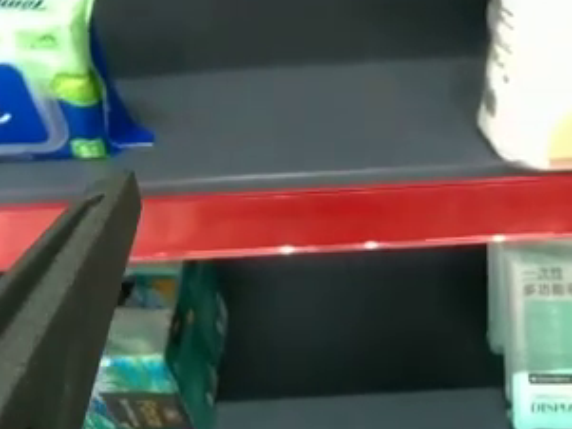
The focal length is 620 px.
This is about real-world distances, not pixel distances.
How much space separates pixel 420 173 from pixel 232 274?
0.47 meters

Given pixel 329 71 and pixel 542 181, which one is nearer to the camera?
pixel 542 181

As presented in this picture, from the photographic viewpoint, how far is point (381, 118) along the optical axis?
39.6 cm

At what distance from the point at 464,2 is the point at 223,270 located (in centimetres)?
45.2

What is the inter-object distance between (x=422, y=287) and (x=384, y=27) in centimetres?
37.9

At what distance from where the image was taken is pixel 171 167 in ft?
1.23

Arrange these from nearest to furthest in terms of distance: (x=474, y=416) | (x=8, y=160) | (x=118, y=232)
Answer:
(x=118, y=232) → (x=8, y=160) → (x=474, y=416)

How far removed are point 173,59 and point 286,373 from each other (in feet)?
1.25

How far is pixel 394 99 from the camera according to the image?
0.41m

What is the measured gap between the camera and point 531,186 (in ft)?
1.15

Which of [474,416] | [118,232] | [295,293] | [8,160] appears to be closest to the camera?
[118,232]

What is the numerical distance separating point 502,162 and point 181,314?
1.084ft

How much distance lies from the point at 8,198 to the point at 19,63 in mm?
78

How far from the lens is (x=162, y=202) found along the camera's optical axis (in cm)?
35.9

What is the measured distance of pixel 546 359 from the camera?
0.63 m

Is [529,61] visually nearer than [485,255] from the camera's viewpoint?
Yes

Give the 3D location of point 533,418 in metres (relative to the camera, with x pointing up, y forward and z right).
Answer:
(-0.212, 0.620, 0.254)

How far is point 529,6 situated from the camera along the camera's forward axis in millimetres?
298

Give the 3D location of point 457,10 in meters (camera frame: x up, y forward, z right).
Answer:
(0.164, 0.489, 0.136)

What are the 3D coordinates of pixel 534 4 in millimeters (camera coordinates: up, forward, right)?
(103, 294, 121)

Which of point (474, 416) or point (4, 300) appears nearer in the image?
point (4, 300)

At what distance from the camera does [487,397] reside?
0.66 m

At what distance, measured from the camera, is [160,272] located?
58.1cm
